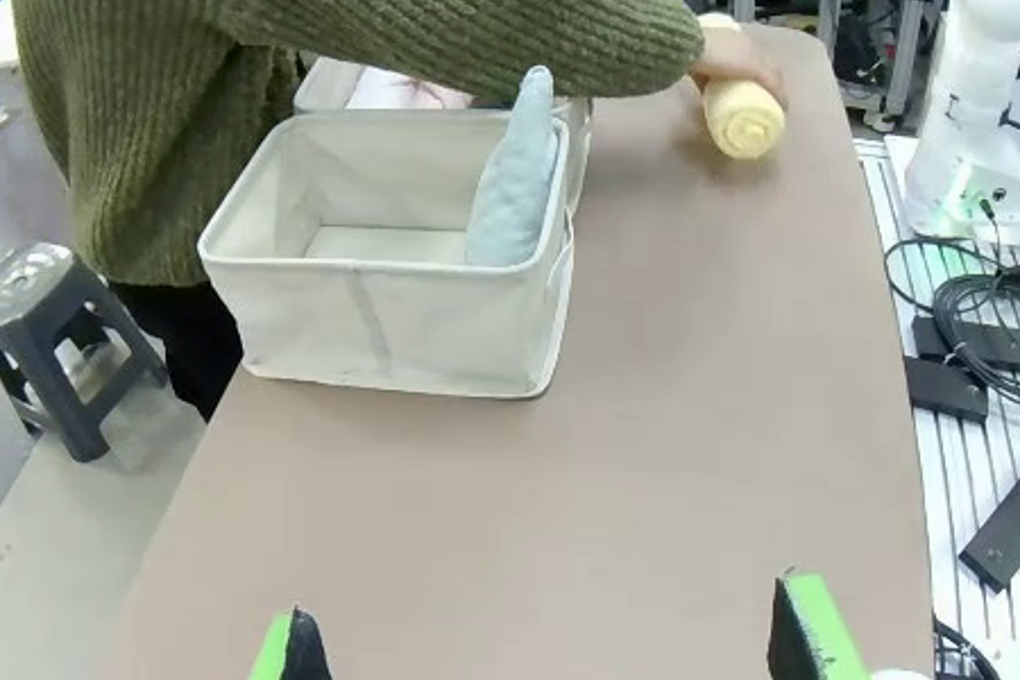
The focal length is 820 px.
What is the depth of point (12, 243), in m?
2.523
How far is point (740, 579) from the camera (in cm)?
55.2
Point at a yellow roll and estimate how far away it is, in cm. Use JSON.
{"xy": [746, 116], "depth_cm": 79.4}
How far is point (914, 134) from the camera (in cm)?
239.1
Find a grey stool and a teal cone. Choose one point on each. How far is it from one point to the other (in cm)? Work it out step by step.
Grey stool: at (55, 336), depth ≈ 167.7 cm
Teal cone: at (515, 173), depth ≈ 64.5 cm
Offset in the image plane ≈ 94.6 cm
Depth offset = 167.7 − 64.5 = 103.2 cm
Straight-line distance = √(offset in the image plane² + depth offset²) = √(94.6² + 103.2²) = 140.0 cm
